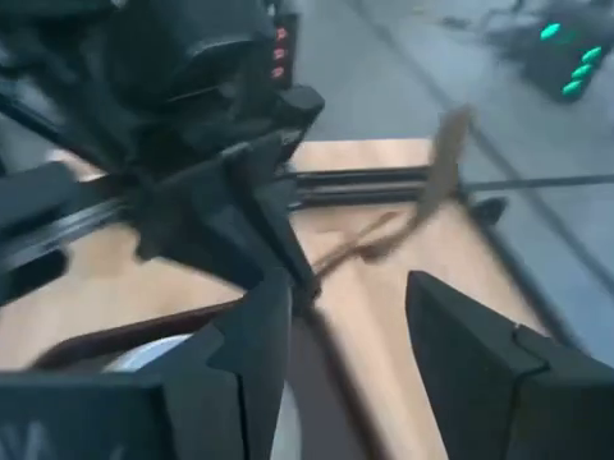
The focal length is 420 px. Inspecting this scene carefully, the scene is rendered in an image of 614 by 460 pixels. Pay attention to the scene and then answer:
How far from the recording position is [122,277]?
557 millimetres

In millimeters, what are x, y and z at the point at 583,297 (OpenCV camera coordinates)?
(1192, 289, 1777)

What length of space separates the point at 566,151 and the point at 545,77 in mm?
904

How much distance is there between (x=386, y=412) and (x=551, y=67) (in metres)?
3.490

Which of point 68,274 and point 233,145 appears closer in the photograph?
point 233,145

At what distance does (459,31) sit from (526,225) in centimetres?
261.1

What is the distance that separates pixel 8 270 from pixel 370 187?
638mm

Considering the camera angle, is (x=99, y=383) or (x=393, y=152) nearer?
(x=99, y=383)

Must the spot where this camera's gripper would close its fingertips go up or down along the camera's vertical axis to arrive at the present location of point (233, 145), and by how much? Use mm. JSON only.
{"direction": "up", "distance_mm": 57}

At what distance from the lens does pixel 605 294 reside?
1.805 meters

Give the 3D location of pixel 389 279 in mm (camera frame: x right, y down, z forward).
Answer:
(122, 73, 615)

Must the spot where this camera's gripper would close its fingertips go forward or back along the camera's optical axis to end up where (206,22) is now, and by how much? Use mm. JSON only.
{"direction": "forward", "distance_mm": 46}

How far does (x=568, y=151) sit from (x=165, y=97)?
302.5cm

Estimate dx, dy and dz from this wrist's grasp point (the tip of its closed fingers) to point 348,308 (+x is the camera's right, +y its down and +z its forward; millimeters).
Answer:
(47, 89, 460)

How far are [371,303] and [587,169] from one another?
255.3cm

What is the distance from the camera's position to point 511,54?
351.4 cm

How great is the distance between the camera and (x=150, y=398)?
0.119 ft

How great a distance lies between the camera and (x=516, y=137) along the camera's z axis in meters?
2.673

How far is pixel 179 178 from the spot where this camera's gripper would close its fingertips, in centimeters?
9.7

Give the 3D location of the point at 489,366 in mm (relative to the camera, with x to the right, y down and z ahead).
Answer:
(29, 22, 67)

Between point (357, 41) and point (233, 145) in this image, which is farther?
point (357, 41)

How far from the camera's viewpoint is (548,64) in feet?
10.344

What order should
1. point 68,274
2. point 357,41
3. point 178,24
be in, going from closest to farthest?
point 178,24, point 68,274, point 357,41

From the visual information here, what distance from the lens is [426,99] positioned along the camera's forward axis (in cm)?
285.4

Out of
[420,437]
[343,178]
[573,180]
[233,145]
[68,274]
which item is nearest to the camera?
[233,145]

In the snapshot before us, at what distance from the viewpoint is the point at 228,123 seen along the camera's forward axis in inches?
7.83

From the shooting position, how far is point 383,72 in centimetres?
309.3
